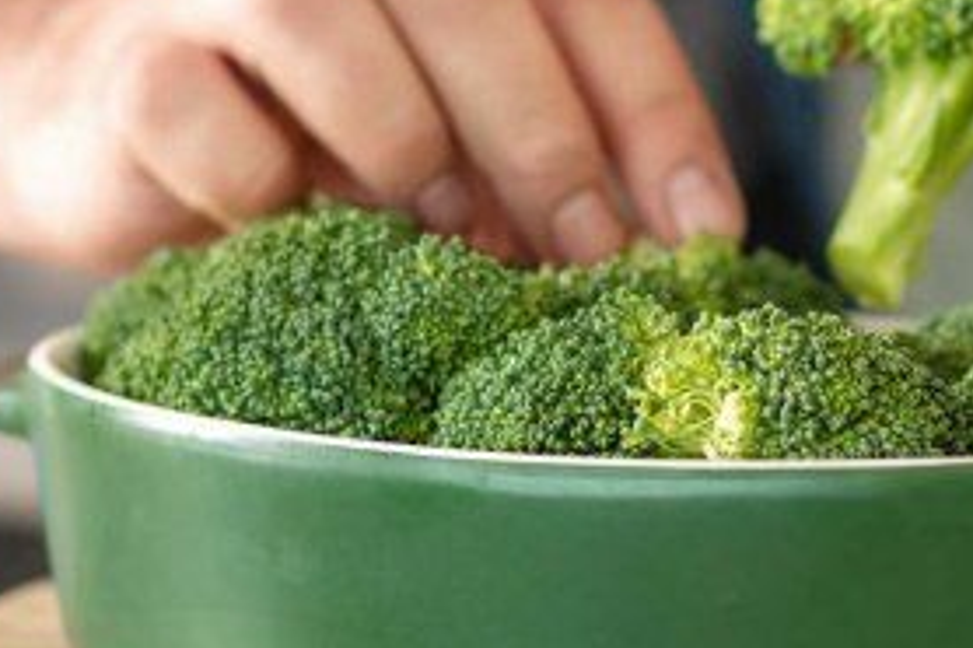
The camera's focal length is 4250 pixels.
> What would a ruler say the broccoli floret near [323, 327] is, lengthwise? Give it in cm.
8.2 cm
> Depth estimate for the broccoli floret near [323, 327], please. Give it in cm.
80.6 cm
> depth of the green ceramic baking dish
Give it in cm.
75.2 cm
